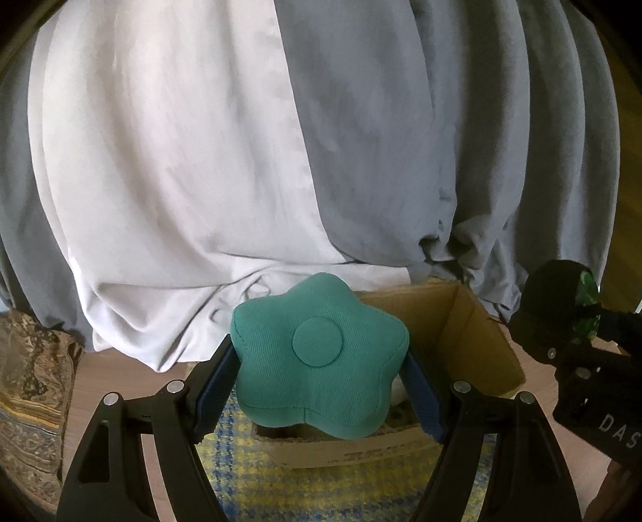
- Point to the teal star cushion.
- (319, 355)
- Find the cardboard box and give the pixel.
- (478, 345)
